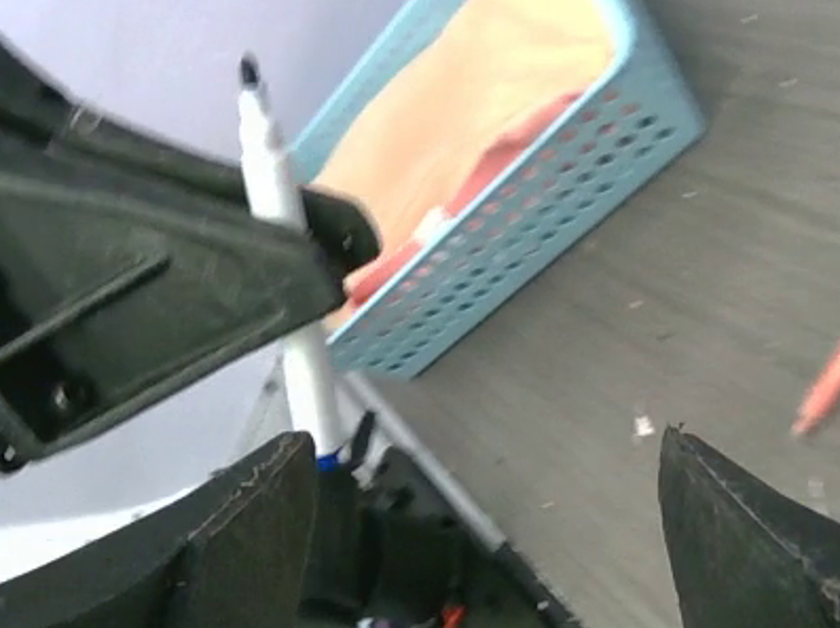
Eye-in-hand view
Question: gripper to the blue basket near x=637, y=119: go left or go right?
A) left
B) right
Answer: B) right

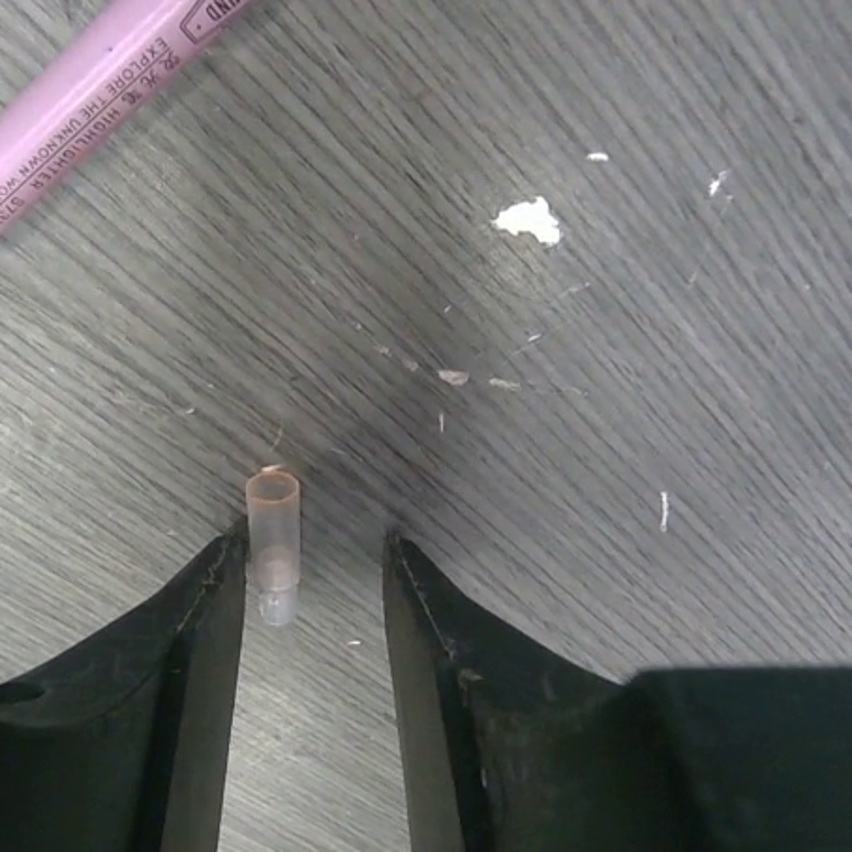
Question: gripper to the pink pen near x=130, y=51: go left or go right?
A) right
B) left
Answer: B) left

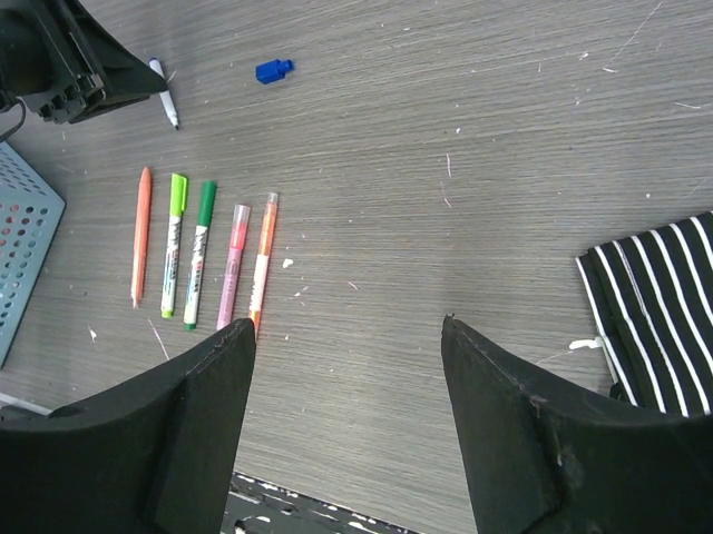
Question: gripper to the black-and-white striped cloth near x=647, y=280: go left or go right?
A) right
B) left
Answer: A) right

